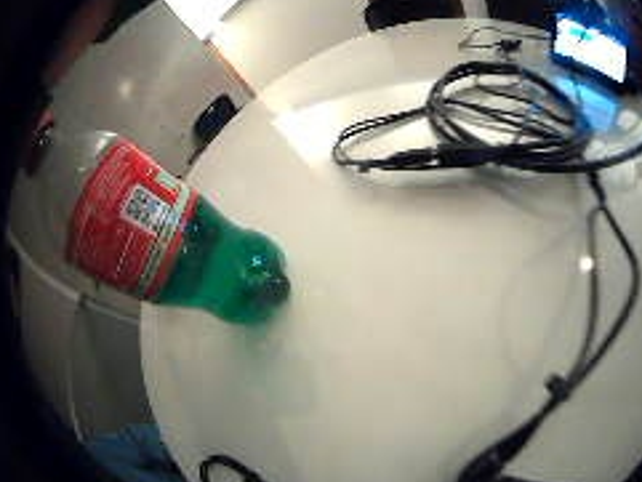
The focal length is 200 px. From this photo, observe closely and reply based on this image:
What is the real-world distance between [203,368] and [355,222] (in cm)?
21.9

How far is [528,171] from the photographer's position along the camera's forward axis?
3.45 inches

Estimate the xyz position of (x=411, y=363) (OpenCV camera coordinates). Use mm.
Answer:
(45, 66, 88)

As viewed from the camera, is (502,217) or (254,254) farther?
(254,254)

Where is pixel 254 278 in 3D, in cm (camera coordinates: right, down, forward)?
(-4.5, 2.5, 13.2)

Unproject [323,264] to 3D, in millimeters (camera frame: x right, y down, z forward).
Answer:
(2, 18, 150)

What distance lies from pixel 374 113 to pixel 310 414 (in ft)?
0.974

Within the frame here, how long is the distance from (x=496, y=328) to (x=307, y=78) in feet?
2.178

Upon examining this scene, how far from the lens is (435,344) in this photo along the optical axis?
8.5 centimetres

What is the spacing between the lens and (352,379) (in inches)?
3.99

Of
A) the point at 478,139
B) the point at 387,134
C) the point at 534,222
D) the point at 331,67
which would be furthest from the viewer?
the point at 331,67

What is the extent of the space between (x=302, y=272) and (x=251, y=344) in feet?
0.250

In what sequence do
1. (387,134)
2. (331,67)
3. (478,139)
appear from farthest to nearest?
(331,67) → (387,134) → (478,139)

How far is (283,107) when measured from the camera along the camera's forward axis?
411mm

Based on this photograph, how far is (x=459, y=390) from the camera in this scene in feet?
0.222

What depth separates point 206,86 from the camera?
1850 millimetres

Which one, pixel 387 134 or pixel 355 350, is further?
pixel 387 134

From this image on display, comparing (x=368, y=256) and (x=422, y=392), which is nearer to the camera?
(x=422, y=392)

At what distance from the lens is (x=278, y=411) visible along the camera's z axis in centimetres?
11.7

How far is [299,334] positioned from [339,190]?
0.123 metres

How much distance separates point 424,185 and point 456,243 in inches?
2.09

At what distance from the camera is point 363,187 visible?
6.42 inches

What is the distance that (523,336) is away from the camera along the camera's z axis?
6.0 cm
